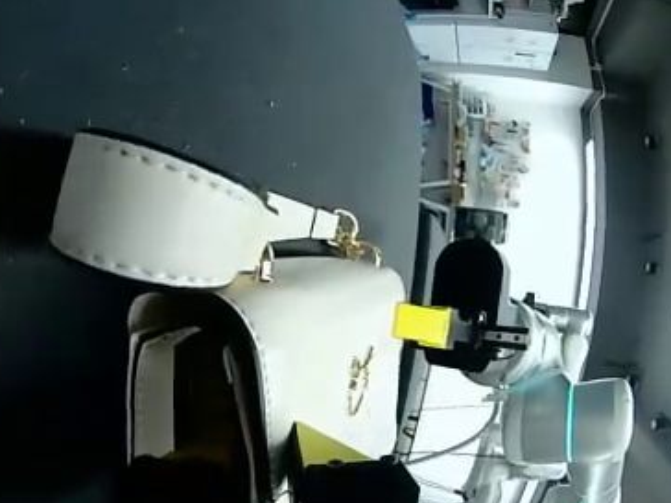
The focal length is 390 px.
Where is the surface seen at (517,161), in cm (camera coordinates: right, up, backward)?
(203.2, 101.5, -392.4)

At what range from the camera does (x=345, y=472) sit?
8.0 cm

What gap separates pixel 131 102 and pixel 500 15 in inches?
172.00

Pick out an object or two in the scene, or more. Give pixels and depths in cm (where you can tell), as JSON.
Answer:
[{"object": "bag", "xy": [314, 328], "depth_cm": 13.0}, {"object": "white strap", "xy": [161, 209]}]

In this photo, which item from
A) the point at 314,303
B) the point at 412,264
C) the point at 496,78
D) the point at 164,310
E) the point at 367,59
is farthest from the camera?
the point at 496,78

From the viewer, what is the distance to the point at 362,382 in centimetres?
18.2

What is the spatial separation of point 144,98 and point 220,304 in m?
0.064

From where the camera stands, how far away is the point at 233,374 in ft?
0.304

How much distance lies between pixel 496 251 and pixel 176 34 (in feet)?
1.004

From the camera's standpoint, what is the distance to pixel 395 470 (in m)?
0.081

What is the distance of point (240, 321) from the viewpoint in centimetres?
9.5

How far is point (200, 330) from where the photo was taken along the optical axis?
9.9 centimetres

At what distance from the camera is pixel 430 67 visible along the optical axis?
414.4 cm

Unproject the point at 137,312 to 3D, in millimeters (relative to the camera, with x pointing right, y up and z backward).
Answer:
(-53, -16, -95)

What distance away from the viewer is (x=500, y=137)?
3.983 meters

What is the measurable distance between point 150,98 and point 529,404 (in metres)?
0.472

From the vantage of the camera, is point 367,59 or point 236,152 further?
point 367,59

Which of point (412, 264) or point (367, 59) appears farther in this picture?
point (412, 264)
